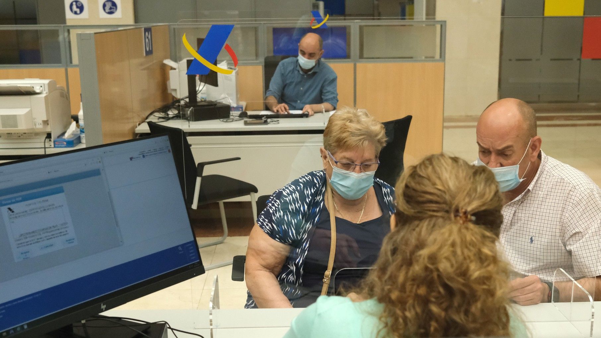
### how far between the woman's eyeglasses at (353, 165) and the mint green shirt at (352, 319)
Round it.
Approximately 0.8 meters.

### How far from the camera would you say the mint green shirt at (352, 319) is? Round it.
Approximately 1.7 meters.

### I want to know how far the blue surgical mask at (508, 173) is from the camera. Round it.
Approximately 2.3 meters.

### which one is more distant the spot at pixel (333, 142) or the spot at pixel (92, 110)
The spot at pixel (92, 110).

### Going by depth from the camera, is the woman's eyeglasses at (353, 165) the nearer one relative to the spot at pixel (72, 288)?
No.

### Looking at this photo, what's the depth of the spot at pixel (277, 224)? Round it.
Approximately 2.3 meters.

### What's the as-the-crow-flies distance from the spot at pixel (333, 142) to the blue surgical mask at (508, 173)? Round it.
Approximately 0.5 meters.

